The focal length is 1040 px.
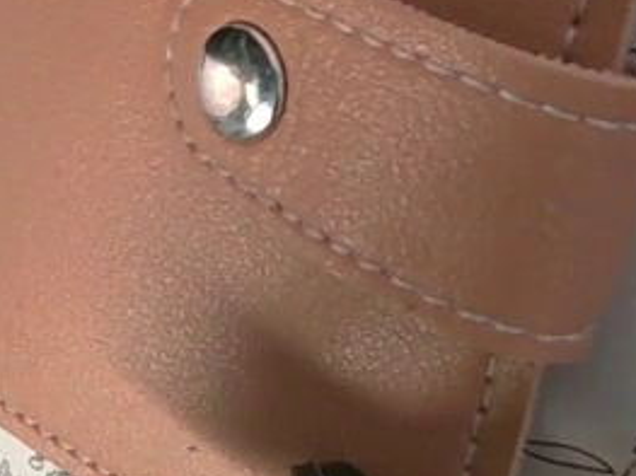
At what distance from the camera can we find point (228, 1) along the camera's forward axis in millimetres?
82

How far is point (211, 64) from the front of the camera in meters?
0.084

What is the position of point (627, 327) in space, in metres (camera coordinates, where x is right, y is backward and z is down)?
(0.024, -0.089, 0.007)

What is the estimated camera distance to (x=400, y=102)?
0.076 meters

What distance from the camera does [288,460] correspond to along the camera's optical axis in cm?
9.8

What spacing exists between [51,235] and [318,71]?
4.2 centimetres

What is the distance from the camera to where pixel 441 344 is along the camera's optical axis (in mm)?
84

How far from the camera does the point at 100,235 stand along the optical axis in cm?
10.3

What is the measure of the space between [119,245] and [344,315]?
2.6 centimetres

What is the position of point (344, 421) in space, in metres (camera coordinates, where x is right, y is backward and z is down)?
(0.002, -0.093, 0.016)

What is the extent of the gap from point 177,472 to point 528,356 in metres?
0.043

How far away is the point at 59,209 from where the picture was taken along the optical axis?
106 millimetres

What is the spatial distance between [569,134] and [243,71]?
2.5cm

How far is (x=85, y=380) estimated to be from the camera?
0.111m

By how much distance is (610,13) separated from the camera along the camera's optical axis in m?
0.073

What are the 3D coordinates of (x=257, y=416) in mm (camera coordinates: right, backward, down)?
(-6, -98, 16)

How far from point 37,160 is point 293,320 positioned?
0.112ft

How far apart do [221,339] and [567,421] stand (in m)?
0.030
